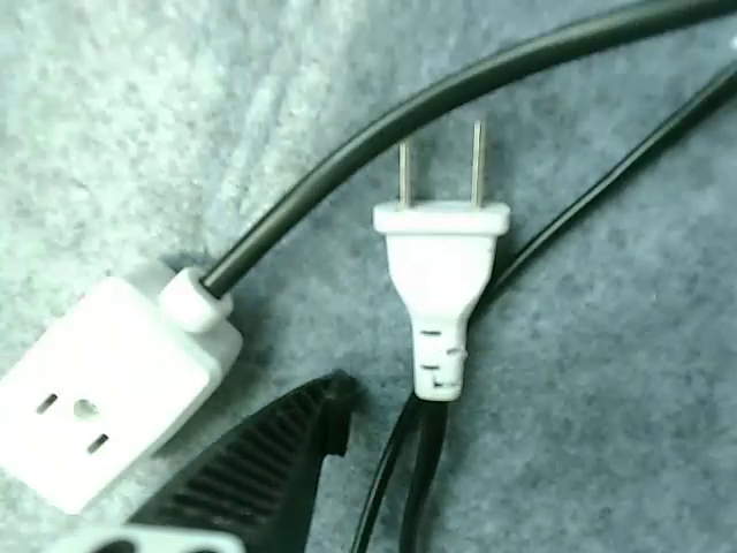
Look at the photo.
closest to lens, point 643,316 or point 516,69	point 516,69
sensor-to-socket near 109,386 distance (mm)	99
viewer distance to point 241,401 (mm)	125
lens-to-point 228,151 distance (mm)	108
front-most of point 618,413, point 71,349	point 71,349
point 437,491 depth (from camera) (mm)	128
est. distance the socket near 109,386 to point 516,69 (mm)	94
